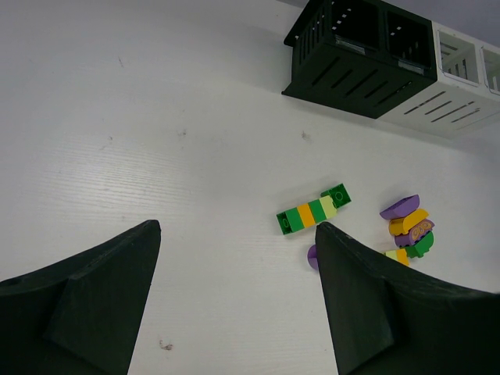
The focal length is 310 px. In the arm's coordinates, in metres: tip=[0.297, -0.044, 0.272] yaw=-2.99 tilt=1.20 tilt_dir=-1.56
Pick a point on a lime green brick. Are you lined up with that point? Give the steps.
Lime green brick: at (316, 208)
Spot straight below the gripper: (174, 261)
Gap right in the image ≈ 0.188 m
Gap up in the image ≈ 0.077 m
Image right, in the arm's axes = (cos(yaw), sin(yaw)) = (cos(-2.99), sin(-2.99)) = (-0.989, -0.151)
Image up, in the arm's axes = (-sin(yaw), cos(yaw)) = (0.151, -0.989)
Move = gap right × image right + gap up × image up = 0.188 × (-0.989, -0.151) + 0.077 × (0.151, -0.989) = (-0.174, -0.105) m
New position = tip + move = (0.297, -0.044) + (-0.174, -0.105) = (0.123, -0.149) m
Distance to move = √((-0.174)² + (-0.105)²) = 0.203 m
Lined up (within 0.02 m)? 0.203 ≥ 0.02, so no
